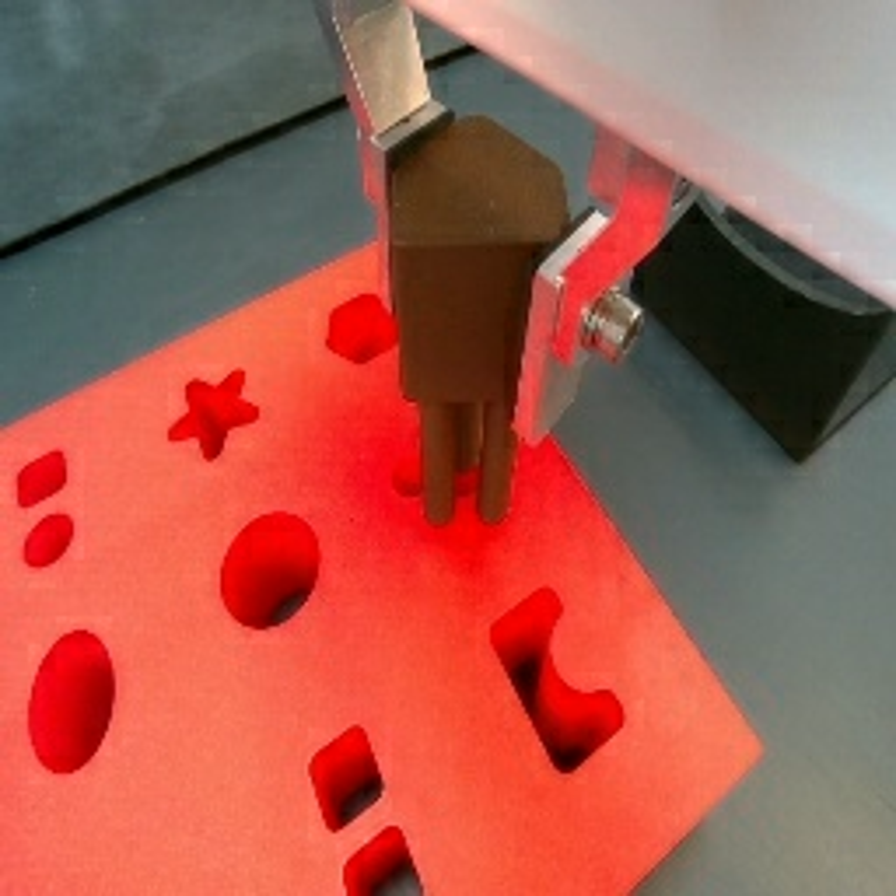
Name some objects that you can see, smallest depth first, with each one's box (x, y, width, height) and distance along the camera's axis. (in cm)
- red board with holes: [0, 252, 760, 644]; 18.1 cm
- black curved block: [634, 200, 262, 262]; 24.6 cm

